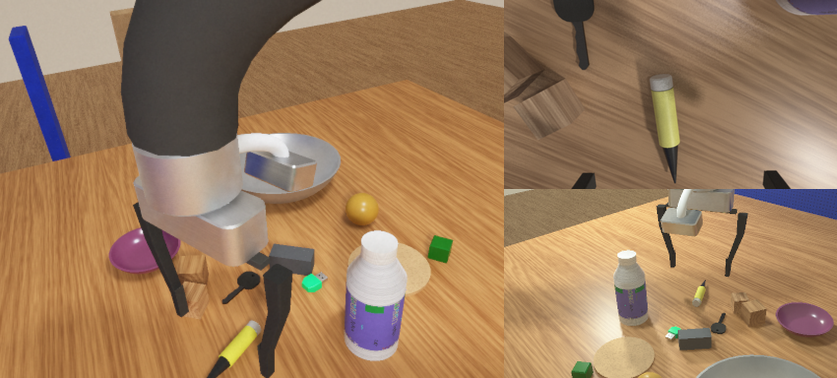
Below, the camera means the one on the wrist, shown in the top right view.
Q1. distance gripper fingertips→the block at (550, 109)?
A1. 9.1 centimetres from the fingertips.

